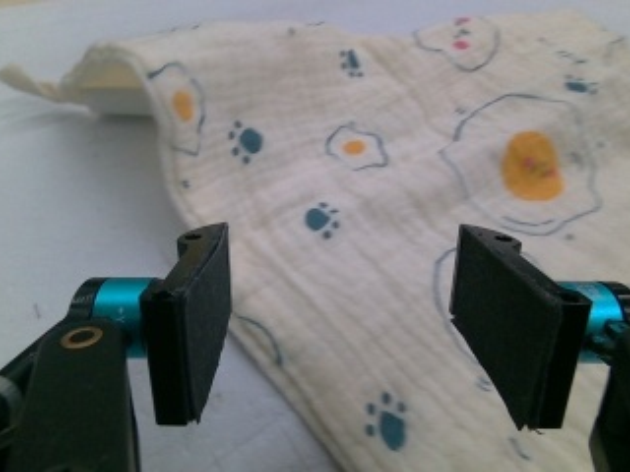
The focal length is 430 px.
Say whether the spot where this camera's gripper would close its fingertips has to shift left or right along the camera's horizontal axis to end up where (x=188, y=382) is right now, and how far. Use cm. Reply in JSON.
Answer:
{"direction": "left", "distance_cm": 2.7}

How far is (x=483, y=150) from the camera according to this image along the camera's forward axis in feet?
0.680

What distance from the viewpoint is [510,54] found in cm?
23.9

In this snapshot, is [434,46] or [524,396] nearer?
[524,396]

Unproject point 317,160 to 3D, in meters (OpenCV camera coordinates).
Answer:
(0.001, -0.034, 0.192)

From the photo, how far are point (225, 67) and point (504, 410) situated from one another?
163 mm

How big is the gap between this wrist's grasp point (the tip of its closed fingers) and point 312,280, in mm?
42

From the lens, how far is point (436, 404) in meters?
0.135

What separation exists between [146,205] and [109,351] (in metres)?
0.112

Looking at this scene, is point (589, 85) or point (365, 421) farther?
point (589, 85)

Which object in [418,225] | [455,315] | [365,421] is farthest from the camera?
[418,225]

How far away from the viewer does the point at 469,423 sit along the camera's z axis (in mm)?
132

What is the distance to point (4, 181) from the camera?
0.161 metres

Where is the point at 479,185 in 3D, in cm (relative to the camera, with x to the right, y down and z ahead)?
(7.5, -2.3, 19.7)

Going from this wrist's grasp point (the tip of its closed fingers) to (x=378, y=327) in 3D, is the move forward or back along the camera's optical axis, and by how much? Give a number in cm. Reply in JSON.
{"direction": "forward", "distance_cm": 3.4}

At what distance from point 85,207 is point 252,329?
81mm

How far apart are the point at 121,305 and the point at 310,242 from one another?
0.317 feet

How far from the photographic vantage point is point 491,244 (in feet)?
0.300

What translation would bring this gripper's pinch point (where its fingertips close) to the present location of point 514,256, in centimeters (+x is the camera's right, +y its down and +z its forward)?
(3.4, -0.3, -2.7)

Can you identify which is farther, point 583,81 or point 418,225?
point 583,81

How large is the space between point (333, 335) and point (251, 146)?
8.9 centimetres

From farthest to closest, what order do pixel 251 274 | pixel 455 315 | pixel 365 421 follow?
pixel 251 274 → pixel 365 421 → pixel 455 315

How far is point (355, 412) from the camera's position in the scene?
13.0 centimetres

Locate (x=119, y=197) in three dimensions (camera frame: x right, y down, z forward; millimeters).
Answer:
(-77, -15, 164)

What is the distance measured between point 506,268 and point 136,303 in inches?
2.70

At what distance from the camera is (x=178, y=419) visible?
0.234 feet

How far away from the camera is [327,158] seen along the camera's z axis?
0.635 feet
